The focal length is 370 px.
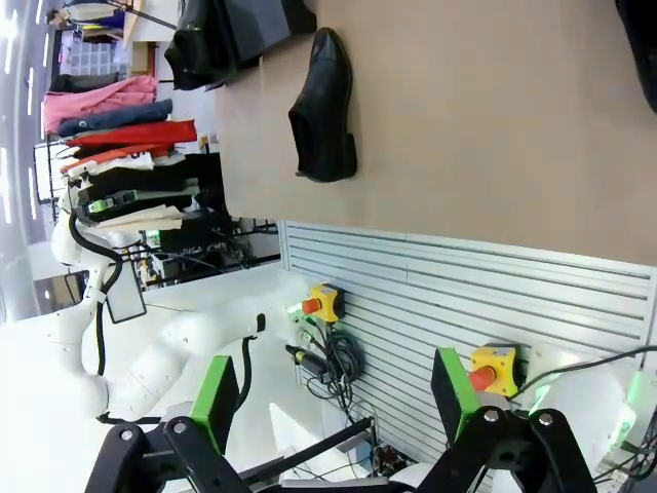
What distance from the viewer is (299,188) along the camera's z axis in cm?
77.0

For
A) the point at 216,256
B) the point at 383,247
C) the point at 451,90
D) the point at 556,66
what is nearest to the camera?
the point at 556,66

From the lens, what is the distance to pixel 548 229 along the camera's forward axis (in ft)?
1.230

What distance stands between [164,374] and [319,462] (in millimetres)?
552

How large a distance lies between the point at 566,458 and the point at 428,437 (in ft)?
2.702

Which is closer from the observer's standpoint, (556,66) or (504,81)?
(556,66)

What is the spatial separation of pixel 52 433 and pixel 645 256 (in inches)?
56.96

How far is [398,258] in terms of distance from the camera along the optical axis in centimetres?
77.3

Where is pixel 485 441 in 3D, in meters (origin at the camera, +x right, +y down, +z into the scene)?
(0.043, 0.050, 0.085)

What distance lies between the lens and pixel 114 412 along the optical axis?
763mm

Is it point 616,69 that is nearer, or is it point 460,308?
point 616,69

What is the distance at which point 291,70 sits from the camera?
0.709 meters

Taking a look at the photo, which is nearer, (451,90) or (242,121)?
(451,90)

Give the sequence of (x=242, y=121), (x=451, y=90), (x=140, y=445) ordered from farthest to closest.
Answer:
(x=242, y=121) > (x=451, y=90) > (x=140, y=445)

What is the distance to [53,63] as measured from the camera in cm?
431.5

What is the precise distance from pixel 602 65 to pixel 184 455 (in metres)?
0.452

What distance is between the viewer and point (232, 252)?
3.567m

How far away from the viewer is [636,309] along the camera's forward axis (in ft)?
1.270

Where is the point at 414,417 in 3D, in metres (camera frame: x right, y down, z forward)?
(0.211, 0.388, 0.811)

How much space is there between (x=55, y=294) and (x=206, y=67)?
6.089m

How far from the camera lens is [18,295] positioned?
3.919 metres

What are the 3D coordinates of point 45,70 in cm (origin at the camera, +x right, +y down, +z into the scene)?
(-453.0, -297.6, 423.5)

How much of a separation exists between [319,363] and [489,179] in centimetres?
79.5
